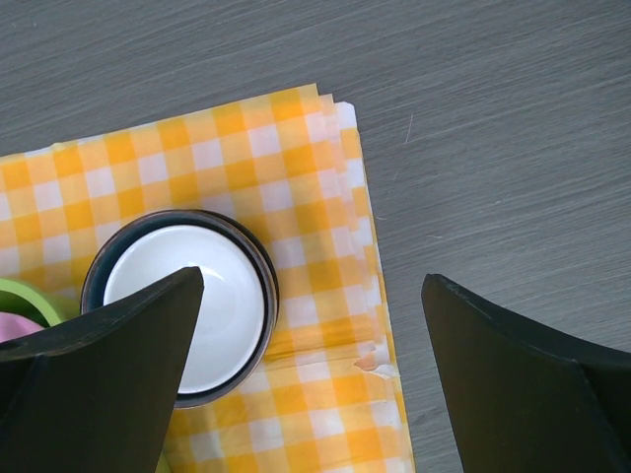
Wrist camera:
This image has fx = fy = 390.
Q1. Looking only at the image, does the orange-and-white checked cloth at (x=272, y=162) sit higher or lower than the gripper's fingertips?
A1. Higher.

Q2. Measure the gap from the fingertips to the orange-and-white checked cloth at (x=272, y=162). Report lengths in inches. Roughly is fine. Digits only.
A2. 8

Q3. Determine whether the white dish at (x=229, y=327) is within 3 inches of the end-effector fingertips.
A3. No.

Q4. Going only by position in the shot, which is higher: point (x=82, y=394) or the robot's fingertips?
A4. The robot's fingertips.

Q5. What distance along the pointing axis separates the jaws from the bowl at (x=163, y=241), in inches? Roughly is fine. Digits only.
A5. 4

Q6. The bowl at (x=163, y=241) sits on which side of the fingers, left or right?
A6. left

